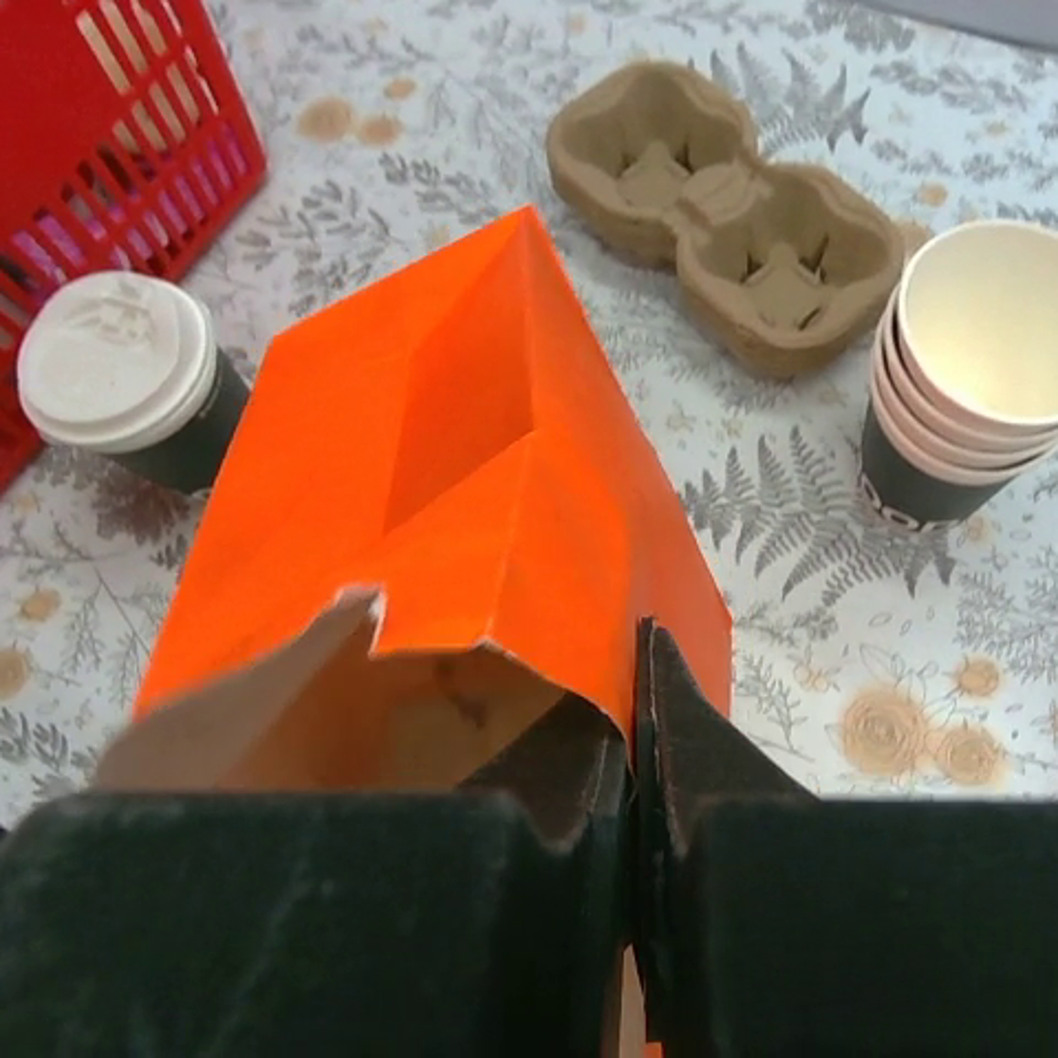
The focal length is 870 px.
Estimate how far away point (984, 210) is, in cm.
53.2
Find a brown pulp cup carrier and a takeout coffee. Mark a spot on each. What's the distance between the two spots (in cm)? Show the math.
Brown pulp cup carrier: pixel (787, 258), depth ≈ 49.3 cm
Takeout coffee: pixel (126, 380), depth ≈ 38.5 cm
Offset across the image ≈ 32.6 cm
Depth offset = 49.3 - 38.5 = 10.8 cm
Straight-line distance = √(offset across the image² + depth offset²) = √(32.6² + 10.8²) = 34.3 cm
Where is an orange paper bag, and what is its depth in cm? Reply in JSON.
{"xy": [446, 530], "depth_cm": 12.0}
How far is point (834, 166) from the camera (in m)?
0.550
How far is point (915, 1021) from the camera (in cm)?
2.9
